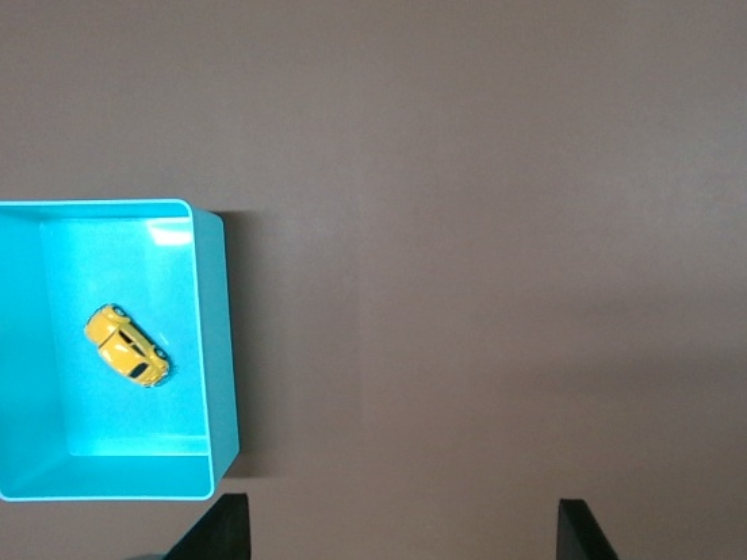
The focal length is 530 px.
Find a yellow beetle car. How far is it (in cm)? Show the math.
Pixel: (127, 351)
Endpoints: (93, 314), (158, 381)
Size in pixels = sqrt((158 - 93)^2 + (381 - 314)^2) = 93 px
Physical size: about 10.8 cm
Distance from the camera = focal length * physical size / size in pixels = 530 * 10.8 / 93 = 61.5 cm
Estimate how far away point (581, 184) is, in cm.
61.7
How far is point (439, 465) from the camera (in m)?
0.670
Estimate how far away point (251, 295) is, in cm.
63.8
